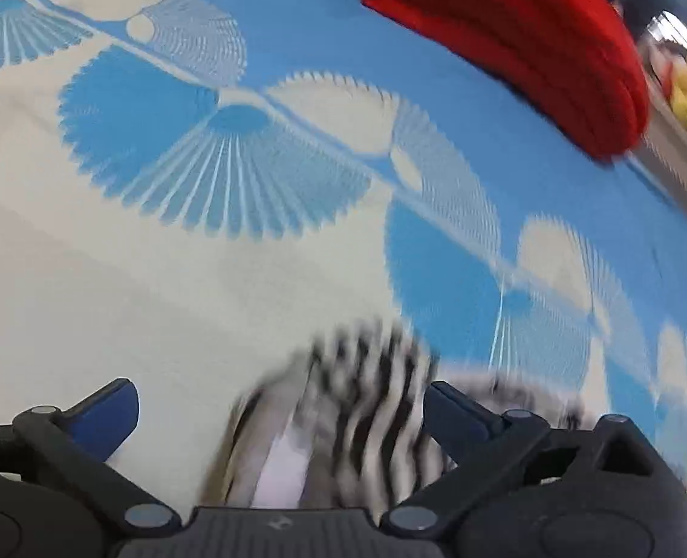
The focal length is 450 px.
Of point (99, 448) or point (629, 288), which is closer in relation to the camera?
point (99, 448)

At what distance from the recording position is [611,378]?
17.62 inches

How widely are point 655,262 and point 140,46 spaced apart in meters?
0.865

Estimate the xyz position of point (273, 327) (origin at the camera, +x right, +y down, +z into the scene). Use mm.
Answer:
(-45, 31, 283)

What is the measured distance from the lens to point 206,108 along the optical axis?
0.354 metres

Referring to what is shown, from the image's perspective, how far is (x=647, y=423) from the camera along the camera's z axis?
449mm

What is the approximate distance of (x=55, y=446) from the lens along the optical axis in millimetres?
71

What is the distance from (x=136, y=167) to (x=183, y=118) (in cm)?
7.0

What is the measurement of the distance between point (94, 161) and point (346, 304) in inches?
8.32

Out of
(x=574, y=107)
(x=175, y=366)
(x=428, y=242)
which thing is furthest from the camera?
(x=574, y=107)

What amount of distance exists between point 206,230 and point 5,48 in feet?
0.920

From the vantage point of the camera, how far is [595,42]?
0.570 metres

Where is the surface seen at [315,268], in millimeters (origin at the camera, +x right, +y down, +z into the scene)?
(-20, -7, 323)

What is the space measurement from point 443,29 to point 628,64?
13.14 inches

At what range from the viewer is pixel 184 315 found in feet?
0.849

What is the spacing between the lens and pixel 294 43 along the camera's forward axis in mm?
476

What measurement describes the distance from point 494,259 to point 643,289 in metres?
0.375

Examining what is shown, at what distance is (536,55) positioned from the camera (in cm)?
64.3

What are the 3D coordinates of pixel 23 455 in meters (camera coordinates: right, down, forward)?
(-0.066, 0.038, 0.072)

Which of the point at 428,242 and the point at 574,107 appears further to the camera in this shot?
the point at 574,107

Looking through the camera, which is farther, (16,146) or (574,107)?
(574,107)

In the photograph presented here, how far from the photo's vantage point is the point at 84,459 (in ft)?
0.224

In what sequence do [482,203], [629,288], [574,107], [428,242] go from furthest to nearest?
1. [574,107]
2. [629,288]
3. [482,203]
4. [428,242]
